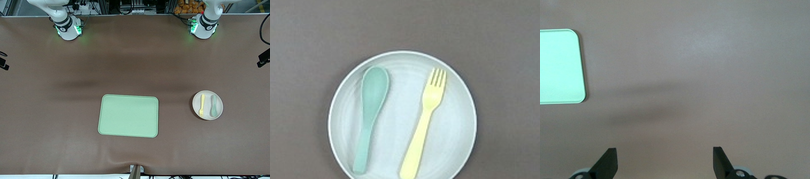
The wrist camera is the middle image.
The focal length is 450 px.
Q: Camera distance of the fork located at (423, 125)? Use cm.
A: 61.6 centimetres.
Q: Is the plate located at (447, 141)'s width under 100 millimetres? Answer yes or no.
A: No.
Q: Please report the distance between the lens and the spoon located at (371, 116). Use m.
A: 0.612 metres.
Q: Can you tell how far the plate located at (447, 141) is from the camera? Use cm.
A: 62.1 centimetres.
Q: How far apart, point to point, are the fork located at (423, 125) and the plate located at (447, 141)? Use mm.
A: 41 millimetres.
